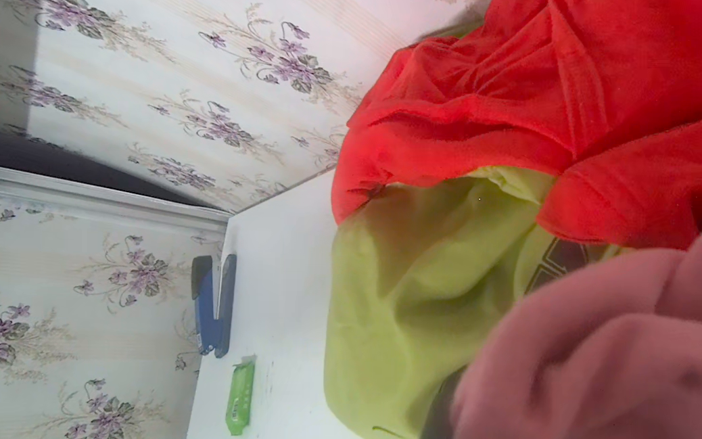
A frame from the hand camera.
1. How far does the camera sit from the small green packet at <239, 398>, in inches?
27.3 in
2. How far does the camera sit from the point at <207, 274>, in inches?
33.1 in
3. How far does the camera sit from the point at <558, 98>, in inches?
7.4 in
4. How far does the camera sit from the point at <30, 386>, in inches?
33.5 in
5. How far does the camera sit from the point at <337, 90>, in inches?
20.3 in
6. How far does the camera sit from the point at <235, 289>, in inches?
33.1 in
